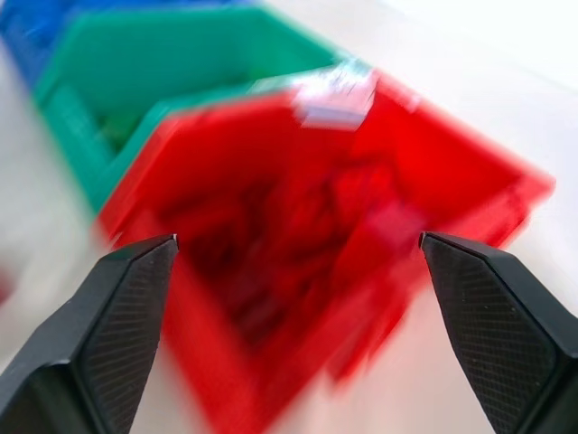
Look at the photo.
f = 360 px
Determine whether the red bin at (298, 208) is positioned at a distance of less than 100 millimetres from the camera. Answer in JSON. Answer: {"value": false}
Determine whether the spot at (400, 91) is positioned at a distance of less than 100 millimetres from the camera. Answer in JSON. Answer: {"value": false}
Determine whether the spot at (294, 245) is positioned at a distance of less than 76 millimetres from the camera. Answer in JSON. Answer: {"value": false}
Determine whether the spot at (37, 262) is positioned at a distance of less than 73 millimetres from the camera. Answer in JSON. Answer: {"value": false}
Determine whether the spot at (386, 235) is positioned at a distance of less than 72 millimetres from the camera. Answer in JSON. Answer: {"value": false}
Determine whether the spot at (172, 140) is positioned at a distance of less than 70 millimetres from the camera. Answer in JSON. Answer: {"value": false}
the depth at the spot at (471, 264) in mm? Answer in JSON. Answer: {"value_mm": 77}
